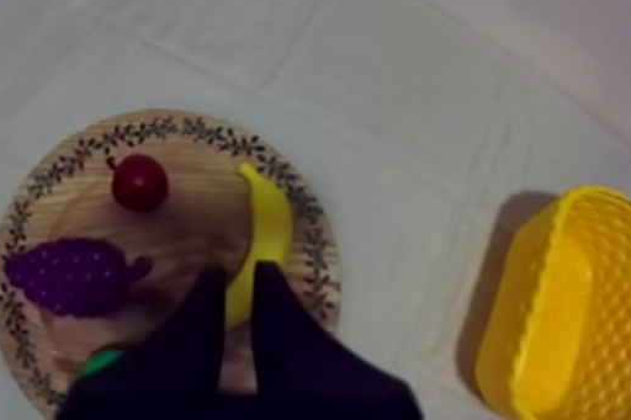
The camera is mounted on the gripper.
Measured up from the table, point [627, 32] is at 3.6 inches.
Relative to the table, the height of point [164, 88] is 0.0 inches.
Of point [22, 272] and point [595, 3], point [595, 3] is higher.
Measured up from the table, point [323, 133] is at 0.0 inches.
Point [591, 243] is 0.8 inches above the table.
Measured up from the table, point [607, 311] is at 1.1 inches.
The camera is 15.9 inches above the table.
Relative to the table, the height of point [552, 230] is 4.1 inches.
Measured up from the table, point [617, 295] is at 1.4 inches.
